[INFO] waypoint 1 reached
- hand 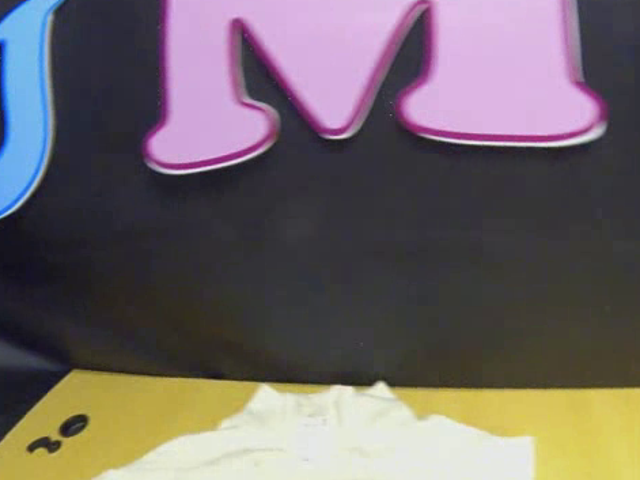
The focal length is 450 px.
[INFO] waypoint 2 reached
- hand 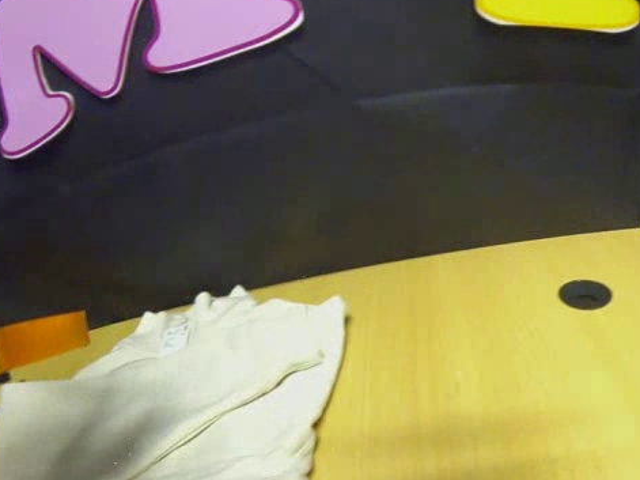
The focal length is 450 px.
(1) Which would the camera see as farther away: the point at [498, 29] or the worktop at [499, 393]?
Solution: The point at [498, 29]
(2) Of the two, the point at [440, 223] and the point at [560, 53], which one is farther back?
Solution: The point at [440, 223]
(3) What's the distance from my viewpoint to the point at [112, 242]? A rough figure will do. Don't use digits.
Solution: Fifty-three centimetres
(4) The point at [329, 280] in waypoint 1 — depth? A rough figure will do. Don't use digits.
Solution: Forty-three centimetres
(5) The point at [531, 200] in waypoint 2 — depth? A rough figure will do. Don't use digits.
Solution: Forty-six centimetres
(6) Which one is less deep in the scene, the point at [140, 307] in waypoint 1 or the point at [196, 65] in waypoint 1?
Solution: The point at [196, 65] in waypoint 1
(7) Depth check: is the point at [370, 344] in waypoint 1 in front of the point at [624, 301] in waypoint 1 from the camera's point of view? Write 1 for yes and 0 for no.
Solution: 0
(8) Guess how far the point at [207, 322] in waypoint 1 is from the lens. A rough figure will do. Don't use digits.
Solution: Forty-nine centimetres
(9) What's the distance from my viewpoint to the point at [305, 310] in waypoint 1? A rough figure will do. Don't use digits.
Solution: Forty-six centimetres
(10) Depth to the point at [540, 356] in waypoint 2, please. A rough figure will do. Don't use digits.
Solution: Thirty-one centimetres
